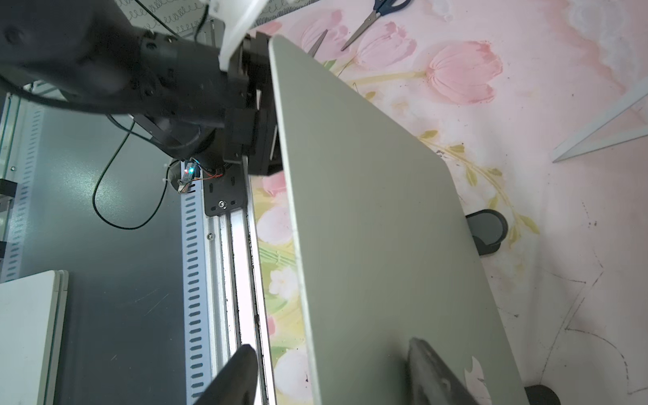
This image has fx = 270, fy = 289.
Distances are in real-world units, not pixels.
Operator: What is the distance between point (579, 232) and point (231, 312), measured point to point? A rough figure will do.
Robot: 47 centimetres
Operator: Quick one: depth of point (579, 232)? A rough figure will do.
Robot: 32 centimetres
Operator: Work out how much farther point (139, 257) lies from the camera than point (619, 395) does. A rough figure will do.
Robot: 19 centimetres
Operator: How far back from the lens is point (183, 187)? A rough figure will do.
Robot: 48 centimetres
Operator: If you measured from the camera, would point (231, 312) or point (223, 74) be closer?
Robot: point (223, 74)
Operator: Range to point (340, 8)? A rough figure will do.
Robot: 52 centimetres
Operator: Judging from the image, how far is point (340, 8) from point (139, 257)? A rough figure will do.
Robot: 55 centimetres
